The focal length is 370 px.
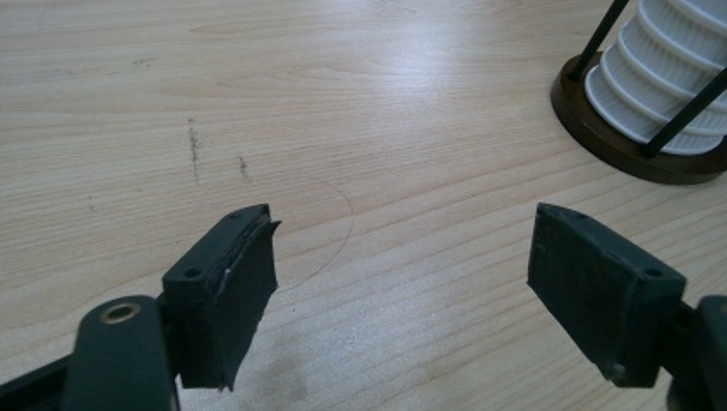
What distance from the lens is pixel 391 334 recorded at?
140 millimetres

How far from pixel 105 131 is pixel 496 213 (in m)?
0.193

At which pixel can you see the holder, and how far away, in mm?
(631, 146), 200 mm

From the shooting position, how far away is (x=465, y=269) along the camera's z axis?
159 mm

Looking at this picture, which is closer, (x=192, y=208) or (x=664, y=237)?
(x=192, y=208)

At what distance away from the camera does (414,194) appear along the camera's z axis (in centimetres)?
17.9

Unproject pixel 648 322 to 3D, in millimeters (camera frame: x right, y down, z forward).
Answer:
(51, 21, 66)

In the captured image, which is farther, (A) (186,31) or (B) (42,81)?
(A) (186,31)

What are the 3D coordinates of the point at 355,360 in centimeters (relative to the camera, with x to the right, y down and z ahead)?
(-0.3, 5.5, 13.3)

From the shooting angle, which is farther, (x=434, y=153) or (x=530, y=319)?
(x=434, y=153)

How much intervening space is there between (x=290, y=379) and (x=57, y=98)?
0.184m

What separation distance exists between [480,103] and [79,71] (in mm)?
227

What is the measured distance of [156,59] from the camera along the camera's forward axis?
21.4cm

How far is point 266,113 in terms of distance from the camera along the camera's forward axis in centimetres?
19.8

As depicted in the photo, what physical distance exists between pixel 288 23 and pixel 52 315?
21.0 centimetres

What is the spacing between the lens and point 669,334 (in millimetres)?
64

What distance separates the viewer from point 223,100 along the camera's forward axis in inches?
7.89

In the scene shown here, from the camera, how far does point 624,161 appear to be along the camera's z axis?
0.655 feet
